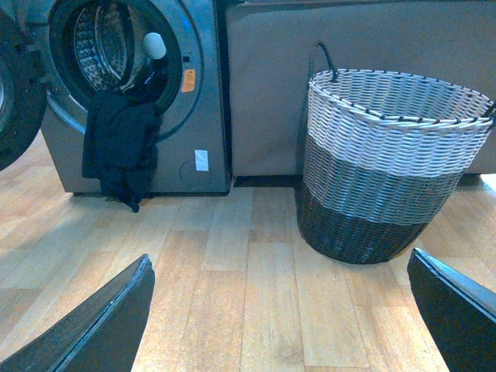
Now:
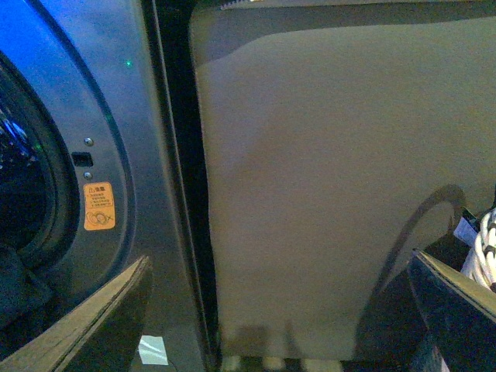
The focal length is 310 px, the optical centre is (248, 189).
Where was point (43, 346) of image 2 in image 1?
on the gripper
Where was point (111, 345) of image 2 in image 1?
on the gripper
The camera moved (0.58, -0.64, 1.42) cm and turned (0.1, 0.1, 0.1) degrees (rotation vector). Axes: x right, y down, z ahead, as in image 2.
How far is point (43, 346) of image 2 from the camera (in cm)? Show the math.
Match in image 1: it moves with the camera, so can't triangulate
Depth by eye ≈ 6.3 cm
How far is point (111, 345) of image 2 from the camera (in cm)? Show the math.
Match in image 1: it moves with the camera, so can't triangulate
Depth by eye ≈ 7.6 cm
